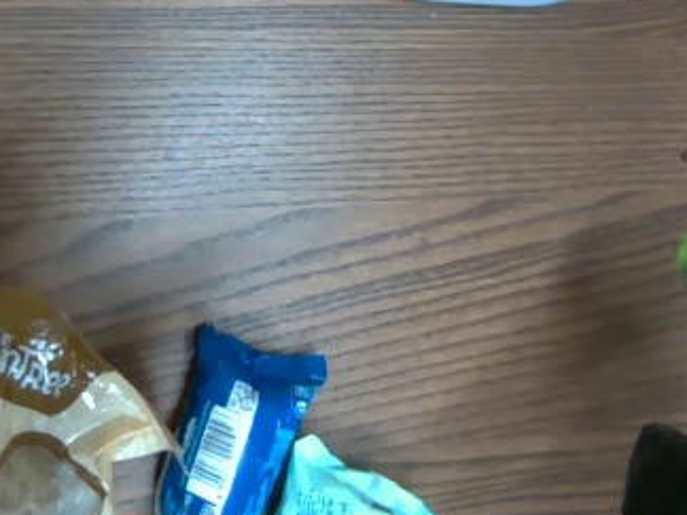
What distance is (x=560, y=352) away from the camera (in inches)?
14.51

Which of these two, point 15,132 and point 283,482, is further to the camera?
point 283,482

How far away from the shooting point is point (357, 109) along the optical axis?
322mm

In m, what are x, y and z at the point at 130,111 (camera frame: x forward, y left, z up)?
(0.288, 0.093, 0.064)

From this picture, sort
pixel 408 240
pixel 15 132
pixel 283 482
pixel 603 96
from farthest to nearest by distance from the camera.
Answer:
pixel 603 96 → pixel 408 240 → pixel 283 482 → pixel 15 132

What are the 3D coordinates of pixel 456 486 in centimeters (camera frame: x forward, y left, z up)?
(35.6, -5.4, -11.3)

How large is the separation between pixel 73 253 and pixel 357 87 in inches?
5.87

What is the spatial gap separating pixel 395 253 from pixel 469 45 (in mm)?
107

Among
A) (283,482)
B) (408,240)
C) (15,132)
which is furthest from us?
(408,240)

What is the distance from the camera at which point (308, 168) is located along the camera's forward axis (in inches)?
12.45

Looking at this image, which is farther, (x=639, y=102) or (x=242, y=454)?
(x=639, y=102)

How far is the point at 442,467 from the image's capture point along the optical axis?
35.2 cm

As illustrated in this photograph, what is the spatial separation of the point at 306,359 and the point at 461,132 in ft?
0.433

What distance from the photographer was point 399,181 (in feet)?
1.088

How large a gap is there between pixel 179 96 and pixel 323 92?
0.066 metres

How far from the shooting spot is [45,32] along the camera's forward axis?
0.896 feet

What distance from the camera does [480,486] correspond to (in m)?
0.360

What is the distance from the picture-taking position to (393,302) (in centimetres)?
33.6

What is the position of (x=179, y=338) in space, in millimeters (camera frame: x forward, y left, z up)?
(304, 74, -36)

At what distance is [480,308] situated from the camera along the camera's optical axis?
0.351 metres

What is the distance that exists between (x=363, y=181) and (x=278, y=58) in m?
0.069

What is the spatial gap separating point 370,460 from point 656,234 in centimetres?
19.1

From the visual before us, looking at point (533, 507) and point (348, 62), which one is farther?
point (533, 507)
